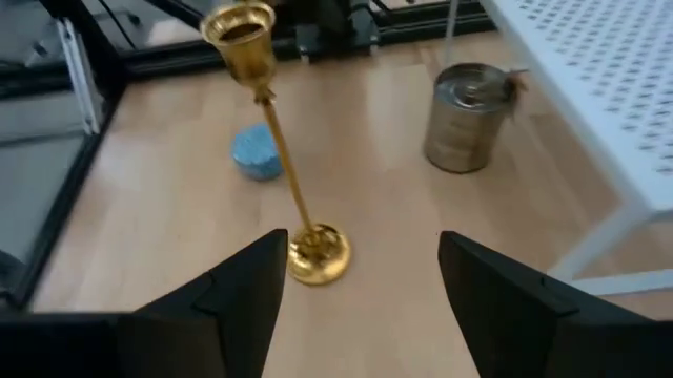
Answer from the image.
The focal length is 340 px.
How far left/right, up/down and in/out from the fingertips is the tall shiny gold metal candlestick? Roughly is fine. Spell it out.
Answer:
left: five centimetres, up: seven centimetres, forward: seven centimetres
